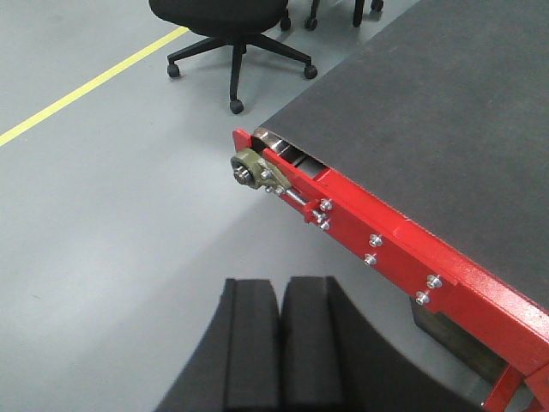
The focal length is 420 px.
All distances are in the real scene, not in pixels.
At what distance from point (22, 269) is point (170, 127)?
729 millimetres

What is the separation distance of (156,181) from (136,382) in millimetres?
683

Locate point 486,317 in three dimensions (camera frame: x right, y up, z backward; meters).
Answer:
(0.231, -0.136, -0.471)

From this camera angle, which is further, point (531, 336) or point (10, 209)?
point (10, 209)

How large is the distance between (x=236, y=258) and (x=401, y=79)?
92.5 centimetres

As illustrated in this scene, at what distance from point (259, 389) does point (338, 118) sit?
1.744 ft

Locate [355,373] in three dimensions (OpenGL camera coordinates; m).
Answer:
(0.014, -0.032, -0.075)

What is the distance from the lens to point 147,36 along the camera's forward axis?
2080mm

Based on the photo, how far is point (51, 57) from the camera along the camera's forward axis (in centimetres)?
204.1

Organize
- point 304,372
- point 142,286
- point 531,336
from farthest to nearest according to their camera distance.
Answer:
point 142,286, point 531,336, point 304,372

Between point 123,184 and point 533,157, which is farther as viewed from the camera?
point 123,184

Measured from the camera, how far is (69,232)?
149.6cm

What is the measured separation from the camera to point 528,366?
1.420 ft

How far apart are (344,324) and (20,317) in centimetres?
154.3

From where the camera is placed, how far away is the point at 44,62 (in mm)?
2022

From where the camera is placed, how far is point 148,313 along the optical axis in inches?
52.14

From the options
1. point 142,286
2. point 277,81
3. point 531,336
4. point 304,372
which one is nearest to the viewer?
point 304,372

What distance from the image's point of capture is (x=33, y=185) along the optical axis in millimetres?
1607

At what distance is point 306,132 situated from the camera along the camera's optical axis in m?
0.57

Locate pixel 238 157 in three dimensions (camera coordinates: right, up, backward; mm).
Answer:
(-54, 52, -629)

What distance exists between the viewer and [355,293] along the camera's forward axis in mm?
1340

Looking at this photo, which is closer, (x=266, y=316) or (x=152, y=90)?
(x=266, y=316)

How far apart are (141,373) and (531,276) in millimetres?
1100
